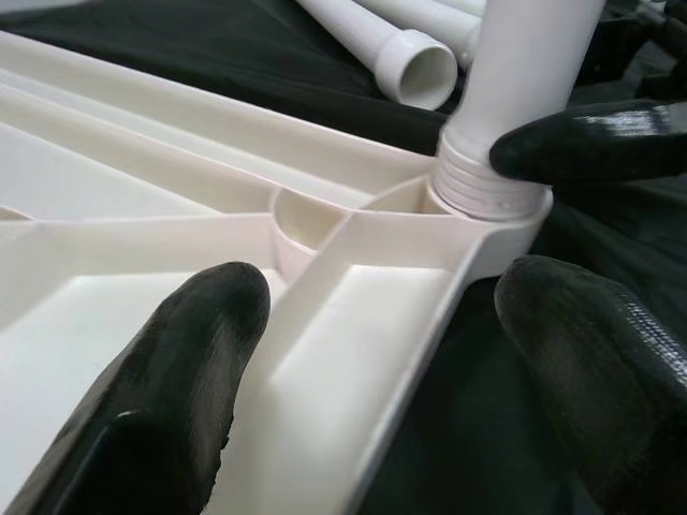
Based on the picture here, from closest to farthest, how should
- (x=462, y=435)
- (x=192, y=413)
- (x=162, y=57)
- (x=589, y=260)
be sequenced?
(x=192, y=413) < (x=462, y=435) < (x=589, y=260) < (x=162, y=57)

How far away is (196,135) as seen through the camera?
25.6cm

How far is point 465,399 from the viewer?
0.146 m

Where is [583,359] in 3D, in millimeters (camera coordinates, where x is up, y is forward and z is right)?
(-17, 70, 37)

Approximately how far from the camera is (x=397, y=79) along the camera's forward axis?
0.302 m

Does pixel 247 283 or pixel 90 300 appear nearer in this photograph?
pixel 247 283

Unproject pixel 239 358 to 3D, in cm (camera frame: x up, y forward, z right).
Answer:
(-1.9, 8.3, -2.1)

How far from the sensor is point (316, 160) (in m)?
0.229

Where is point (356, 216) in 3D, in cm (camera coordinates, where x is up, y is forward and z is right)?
(1.6, 17.1, 0.3)

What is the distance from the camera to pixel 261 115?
0.766 feet

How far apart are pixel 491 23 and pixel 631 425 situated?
122 mm

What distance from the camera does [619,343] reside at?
0.064 metres

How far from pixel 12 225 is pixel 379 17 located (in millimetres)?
341

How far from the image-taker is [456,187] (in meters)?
0.170

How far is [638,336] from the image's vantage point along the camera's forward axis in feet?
0.213

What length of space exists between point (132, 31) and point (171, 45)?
5.6 cm

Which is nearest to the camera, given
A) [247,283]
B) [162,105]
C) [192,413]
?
[192,413]

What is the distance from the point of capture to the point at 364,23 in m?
0.364

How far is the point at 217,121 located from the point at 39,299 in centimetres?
13.1

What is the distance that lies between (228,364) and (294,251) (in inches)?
4.04

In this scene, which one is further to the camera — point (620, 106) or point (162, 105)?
point (162, 105)

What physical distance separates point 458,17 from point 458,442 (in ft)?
1.093

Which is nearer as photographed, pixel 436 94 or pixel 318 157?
pixel 318 157
